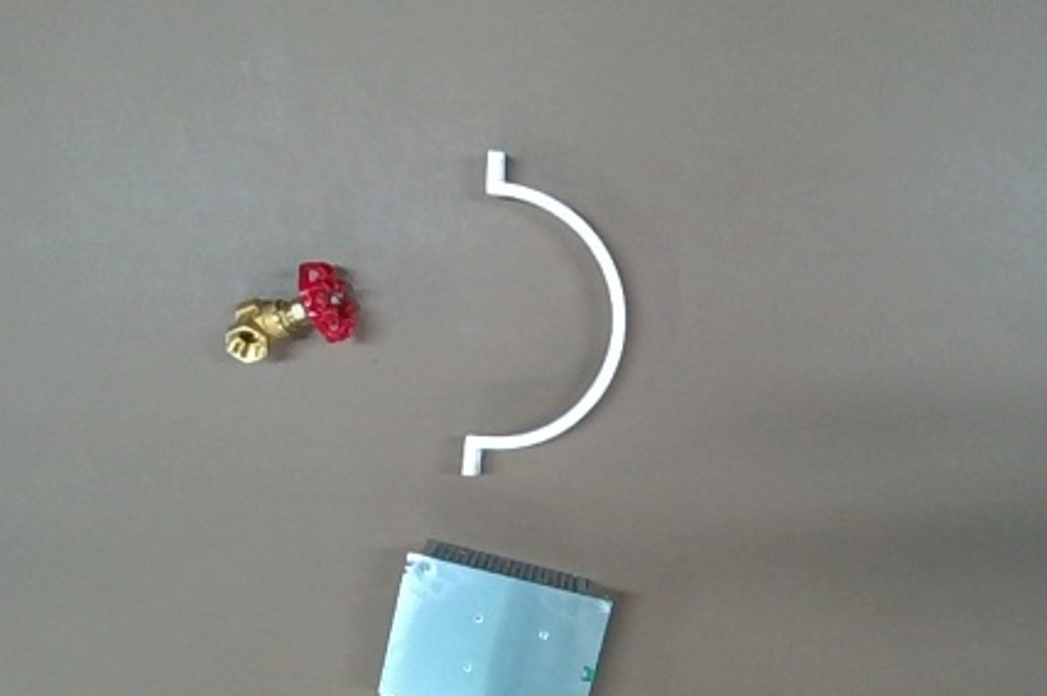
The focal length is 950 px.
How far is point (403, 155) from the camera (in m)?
0.586
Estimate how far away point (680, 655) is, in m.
0.630
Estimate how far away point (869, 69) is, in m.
0.568
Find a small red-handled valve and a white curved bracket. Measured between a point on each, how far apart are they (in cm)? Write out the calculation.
Small red-handled valve: at (327, 310), depth ≈ 56.5 cm
White curved bracket: at (496, 187), depth ≈ 56.7 cm
Gap across the image ≈ 12.4 cm
Depth gap = 56.7 - 56.5 = 0.2 cm
Distance = √(gap across the image² + depth gap²) = √(12.4² + 0.2²) = 12.4 cm
